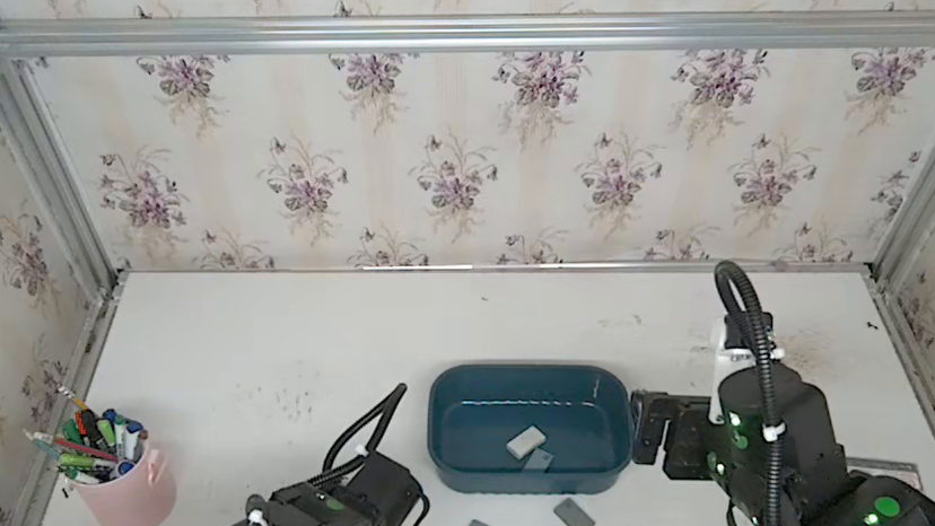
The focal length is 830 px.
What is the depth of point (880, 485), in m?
0.553
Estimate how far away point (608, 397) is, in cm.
101.6
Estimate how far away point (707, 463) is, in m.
0.659
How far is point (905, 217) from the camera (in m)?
1.185
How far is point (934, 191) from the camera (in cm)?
112.9
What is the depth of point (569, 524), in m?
0.961
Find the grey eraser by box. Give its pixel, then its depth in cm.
(573, 517), 96.4 cm
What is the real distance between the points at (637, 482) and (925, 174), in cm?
59.6
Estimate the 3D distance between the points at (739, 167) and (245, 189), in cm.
69.0
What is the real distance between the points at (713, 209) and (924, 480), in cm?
46.0
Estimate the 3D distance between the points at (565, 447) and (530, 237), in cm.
36.3
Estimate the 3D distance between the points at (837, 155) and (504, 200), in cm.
45.6
